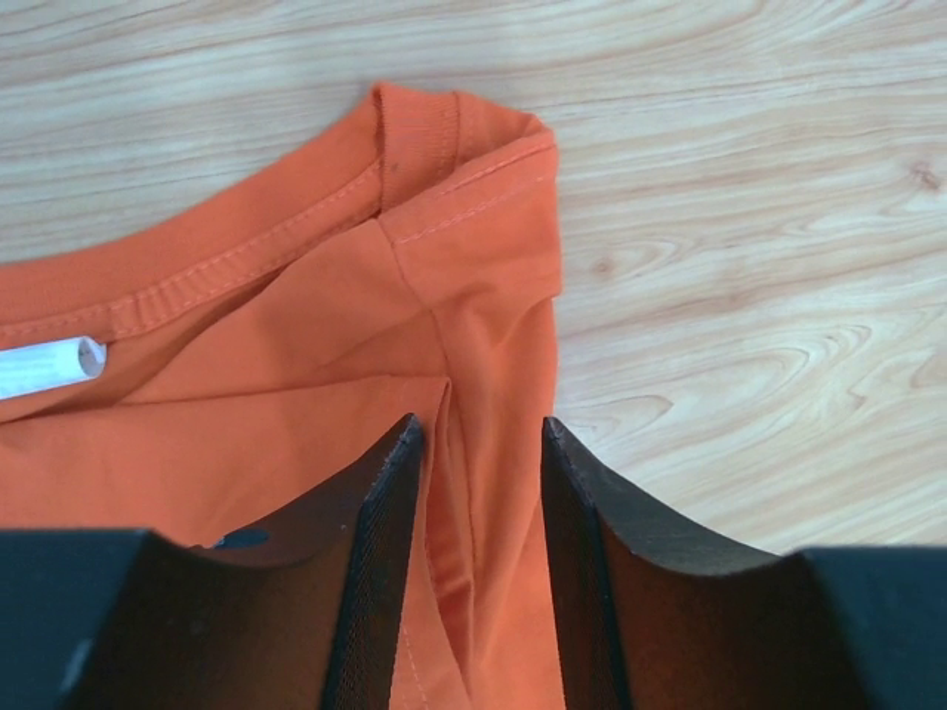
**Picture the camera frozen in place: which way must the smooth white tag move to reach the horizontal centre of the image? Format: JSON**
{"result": "right"}

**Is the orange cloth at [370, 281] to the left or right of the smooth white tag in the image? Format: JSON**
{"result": "right"}

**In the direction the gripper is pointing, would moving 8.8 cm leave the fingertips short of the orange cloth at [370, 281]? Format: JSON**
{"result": false}

